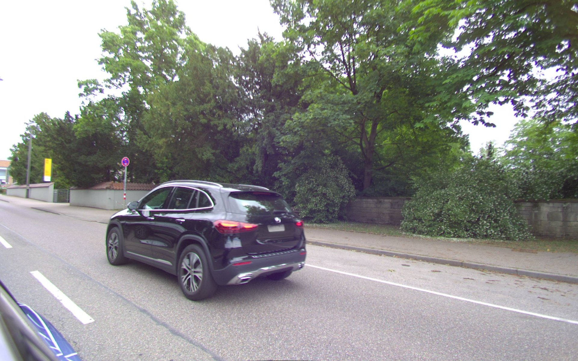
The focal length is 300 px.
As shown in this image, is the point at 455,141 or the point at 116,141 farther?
the point at 116,141

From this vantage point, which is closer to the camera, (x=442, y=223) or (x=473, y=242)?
(x=473, y=242)

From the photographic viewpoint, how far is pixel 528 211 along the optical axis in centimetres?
1099

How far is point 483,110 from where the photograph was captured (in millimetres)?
11566

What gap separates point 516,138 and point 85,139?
5760 cm

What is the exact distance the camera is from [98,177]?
2248 centimetres

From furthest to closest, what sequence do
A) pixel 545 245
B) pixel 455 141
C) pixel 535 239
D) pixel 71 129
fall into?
pixel 71 129 → pixel 455 141 → pixel 535 239 → pixel 545 245

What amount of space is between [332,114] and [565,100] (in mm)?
10718

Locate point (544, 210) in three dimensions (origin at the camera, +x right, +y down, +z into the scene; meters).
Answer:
(9.26, 1.07, 10.71)

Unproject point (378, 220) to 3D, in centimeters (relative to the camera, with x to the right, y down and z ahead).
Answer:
(459, 192, 1463)

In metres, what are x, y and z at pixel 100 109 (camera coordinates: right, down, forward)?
(-12.51, -4.59, 20.39)

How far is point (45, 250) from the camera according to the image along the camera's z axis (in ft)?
22.2

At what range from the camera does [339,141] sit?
11942mm

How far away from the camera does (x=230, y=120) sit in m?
15.9

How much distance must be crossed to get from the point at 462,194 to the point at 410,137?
26.4 feet

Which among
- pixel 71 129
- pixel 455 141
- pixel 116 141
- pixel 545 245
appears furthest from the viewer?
pixel 116 141

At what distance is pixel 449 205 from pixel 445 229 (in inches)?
32.0

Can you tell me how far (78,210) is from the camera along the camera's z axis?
22.0 m

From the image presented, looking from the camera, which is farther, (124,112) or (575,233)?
(124,112)

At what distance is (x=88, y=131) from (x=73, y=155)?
2.91 meters

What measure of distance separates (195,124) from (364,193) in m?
10.5

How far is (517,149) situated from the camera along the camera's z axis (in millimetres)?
50004

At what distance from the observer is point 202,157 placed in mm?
15638
